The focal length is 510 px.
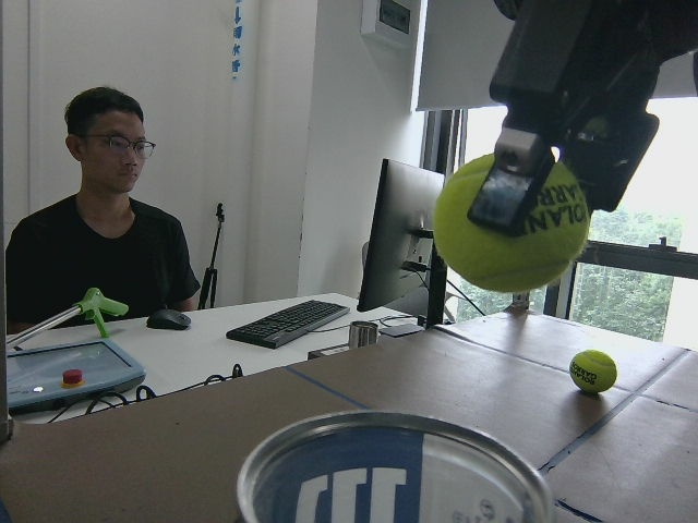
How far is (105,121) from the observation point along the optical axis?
118.9 cm

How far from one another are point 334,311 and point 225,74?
1749 mm

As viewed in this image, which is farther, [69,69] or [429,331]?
[69,69]

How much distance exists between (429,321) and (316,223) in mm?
1348

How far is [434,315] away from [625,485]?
715 mm

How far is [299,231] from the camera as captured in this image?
2.447 metres

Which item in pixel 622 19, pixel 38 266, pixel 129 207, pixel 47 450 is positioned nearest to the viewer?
pixel 622 19

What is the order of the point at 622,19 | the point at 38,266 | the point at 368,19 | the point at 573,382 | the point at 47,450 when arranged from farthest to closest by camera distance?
the point at 368,19
the point at 38,266
the point at 573,382
the point at 47,450
the point at 622,19

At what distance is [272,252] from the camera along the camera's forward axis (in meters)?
2.573

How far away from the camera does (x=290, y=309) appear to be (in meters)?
1.482

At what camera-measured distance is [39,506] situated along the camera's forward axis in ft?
1.393

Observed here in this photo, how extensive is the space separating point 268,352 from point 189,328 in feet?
0.847

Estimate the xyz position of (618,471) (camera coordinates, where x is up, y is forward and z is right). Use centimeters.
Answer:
(-23.0, 56.2, 29.9)

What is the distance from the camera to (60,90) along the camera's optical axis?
220.1 cm

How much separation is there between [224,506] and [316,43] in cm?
224.8

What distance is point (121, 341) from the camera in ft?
3.751

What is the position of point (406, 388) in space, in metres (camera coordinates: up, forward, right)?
(-0.184, 0.750, 0.084)

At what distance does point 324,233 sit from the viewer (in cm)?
254.6

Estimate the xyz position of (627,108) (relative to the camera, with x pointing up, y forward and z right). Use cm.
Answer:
(7.8, 25.3, 13.9)

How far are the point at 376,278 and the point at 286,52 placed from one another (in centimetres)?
175.3

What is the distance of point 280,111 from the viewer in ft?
8.111

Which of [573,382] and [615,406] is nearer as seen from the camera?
[615,406]

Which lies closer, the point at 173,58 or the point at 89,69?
the point at 89,69
